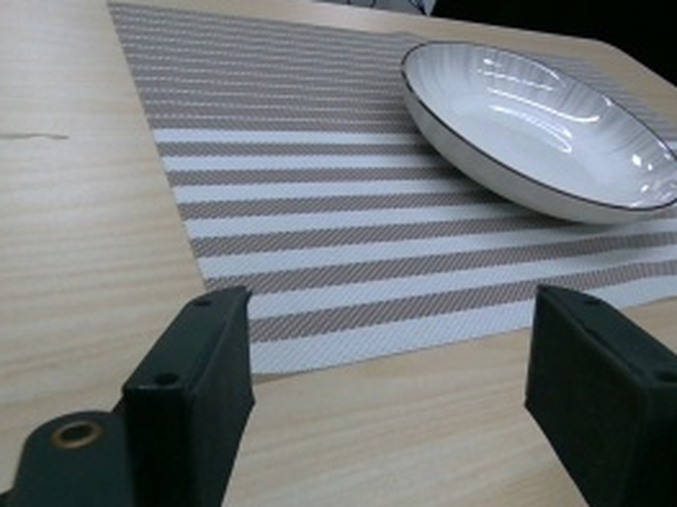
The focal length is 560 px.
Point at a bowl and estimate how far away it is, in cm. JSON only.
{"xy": [526, 129], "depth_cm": 39.0}
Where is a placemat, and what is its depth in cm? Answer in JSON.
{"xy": [389, 261], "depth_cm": 25.0}
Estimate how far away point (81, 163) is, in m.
0.24
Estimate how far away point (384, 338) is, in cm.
21.7
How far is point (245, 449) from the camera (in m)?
0.17
